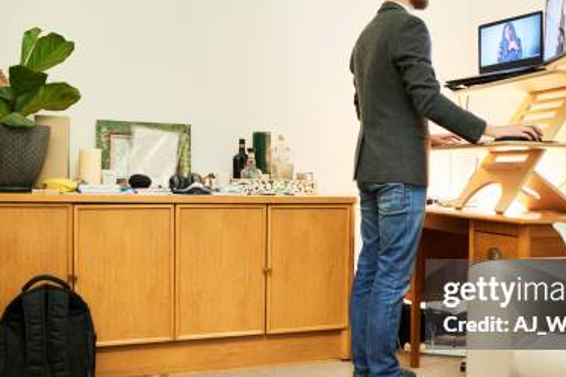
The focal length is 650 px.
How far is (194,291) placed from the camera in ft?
9.31

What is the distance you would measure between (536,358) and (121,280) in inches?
67.2

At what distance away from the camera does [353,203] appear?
3.04 metres

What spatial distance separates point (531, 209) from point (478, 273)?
83 centimetres

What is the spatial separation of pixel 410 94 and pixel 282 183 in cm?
93

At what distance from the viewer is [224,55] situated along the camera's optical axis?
339 centimetres

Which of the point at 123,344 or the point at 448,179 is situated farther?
the point at 448,179

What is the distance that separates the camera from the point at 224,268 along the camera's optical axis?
9.43 feet

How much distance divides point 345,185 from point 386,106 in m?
1.25

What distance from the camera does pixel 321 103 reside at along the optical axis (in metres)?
3.56

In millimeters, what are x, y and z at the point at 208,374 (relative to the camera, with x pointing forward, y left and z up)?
(2823, 320, -803)

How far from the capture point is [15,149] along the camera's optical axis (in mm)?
2691

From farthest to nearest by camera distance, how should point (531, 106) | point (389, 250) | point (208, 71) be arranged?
point (208, 71), point (531, 106), point (389, 250)

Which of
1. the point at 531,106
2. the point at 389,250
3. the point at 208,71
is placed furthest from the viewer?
the point at 208,71

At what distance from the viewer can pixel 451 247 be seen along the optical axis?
3.26 meters

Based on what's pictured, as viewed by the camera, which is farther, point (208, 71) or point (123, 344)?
point (208, 71)

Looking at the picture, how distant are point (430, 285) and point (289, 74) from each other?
140cm

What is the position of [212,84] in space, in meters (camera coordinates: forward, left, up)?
(3.36, 0.35, 0.53)

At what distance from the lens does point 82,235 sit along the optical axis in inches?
106

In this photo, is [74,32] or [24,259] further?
[74,32]

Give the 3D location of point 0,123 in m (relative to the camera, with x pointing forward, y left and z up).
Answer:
(2.68, 1.11, 0.26)

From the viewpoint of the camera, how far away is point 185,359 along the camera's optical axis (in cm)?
285

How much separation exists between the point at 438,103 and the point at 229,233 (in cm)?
111
